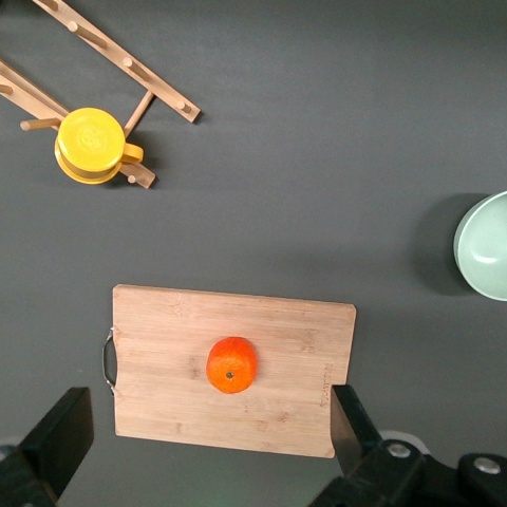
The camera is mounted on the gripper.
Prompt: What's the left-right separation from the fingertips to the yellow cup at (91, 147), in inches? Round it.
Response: 6 inches left.

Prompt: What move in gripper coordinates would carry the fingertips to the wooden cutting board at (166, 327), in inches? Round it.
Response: 4 inches left / 3 inches down / 16 inches forward.

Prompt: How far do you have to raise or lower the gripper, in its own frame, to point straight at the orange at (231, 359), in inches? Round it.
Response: 4 inches down.

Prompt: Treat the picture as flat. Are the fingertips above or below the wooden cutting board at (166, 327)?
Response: Below.

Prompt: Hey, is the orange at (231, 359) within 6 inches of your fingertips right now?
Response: No.

